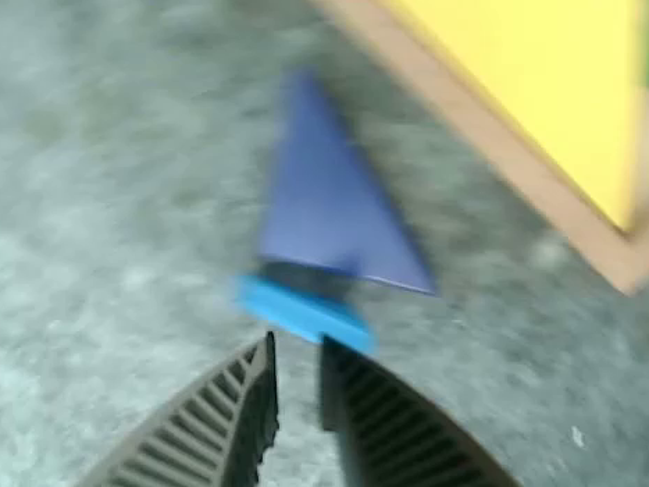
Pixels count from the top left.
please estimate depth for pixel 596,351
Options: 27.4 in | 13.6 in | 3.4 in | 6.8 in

6.8 in

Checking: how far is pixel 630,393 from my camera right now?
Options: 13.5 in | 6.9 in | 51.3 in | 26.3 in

6.9 in

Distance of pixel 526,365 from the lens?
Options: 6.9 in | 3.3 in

6.9 in

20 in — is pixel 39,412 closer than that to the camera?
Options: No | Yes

Yes

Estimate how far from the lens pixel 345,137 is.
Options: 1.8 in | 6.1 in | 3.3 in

6.1 in

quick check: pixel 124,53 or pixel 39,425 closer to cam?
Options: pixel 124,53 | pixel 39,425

pixel 124,53

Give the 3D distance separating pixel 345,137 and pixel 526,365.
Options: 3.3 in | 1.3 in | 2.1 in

3.3 in

